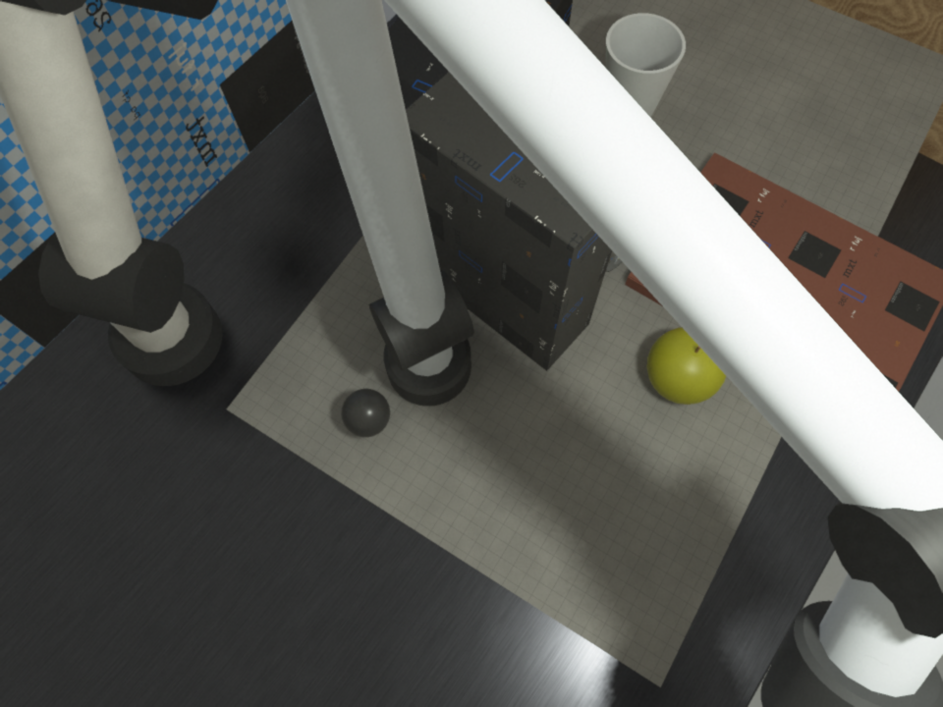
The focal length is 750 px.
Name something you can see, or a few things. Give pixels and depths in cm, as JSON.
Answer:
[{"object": "box", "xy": [503, 227], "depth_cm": 50.4}]

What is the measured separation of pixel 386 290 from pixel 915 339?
0.454 metres

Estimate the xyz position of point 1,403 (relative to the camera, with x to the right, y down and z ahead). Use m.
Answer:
(-0.401, 0.042, 0.642)

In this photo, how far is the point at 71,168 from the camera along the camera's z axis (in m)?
0.460

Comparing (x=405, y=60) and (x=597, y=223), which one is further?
(x=405, y=60)

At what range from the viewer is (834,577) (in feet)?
4.088

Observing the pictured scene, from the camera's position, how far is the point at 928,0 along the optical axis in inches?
34.84

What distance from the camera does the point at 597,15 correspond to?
0.807 meters

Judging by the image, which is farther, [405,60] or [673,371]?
[405,60]

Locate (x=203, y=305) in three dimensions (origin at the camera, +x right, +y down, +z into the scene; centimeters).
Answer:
(-22.6, -4.0, 63.7)

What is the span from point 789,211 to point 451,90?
0.358 m

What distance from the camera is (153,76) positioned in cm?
85.1

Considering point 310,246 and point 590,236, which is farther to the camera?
point 310,246

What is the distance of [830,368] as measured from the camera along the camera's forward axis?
0.866 ft

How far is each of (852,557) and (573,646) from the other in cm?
30.6

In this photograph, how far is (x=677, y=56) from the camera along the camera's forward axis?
0.693m

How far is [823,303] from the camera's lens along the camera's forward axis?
653 millimetres

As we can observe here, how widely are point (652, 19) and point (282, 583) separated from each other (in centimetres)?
59.2
